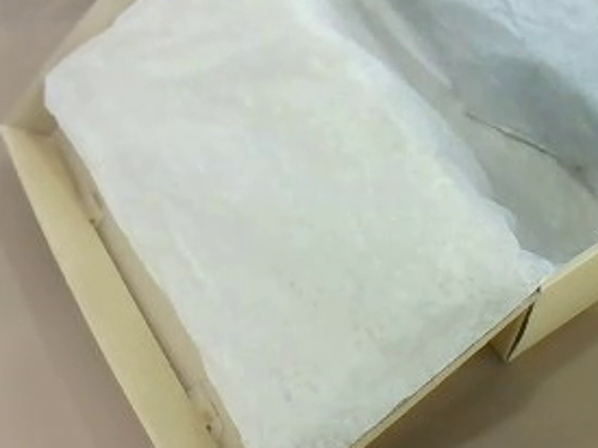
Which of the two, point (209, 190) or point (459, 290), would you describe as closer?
point (459, 290)

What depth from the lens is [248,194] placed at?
0.459 m

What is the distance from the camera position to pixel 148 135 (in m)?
0.514

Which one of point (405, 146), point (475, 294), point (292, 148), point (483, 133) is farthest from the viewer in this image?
point (483, 133)

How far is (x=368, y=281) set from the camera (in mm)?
407

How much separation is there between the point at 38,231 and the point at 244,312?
7.42 inches

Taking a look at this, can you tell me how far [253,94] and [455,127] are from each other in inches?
6.26

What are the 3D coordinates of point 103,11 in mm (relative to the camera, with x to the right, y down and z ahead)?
(-138, -145, 521)

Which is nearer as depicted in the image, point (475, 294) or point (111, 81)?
point (475, 294)

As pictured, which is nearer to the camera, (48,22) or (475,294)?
(475,294)

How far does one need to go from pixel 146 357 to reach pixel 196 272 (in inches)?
2.37

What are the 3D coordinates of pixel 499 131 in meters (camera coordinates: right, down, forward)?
(0.140, -0.067, 0.544)

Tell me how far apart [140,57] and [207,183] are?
0.114 meters

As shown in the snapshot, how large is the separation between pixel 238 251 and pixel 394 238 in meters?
0.103

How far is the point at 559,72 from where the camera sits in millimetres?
471

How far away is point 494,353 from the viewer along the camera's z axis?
1.525ft

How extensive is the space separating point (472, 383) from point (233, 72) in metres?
0.239

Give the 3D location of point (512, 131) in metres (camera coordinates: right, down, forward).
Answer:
(0.149, -0.067, 0.540)

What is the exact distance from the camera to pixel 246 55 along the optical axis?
47.6cm

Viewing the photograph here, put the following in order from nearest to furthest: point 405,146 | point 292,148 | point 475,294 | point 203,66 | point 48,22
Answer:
1. point 475,294
2. point 405,146
3. point 292,148
4. point 203,66
5. point 48,22

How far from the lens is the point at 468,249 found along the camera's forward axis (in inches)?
14.85

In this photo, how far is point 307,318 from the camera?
0.426 m

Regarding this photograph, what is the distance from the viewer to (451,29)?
20.66 inches
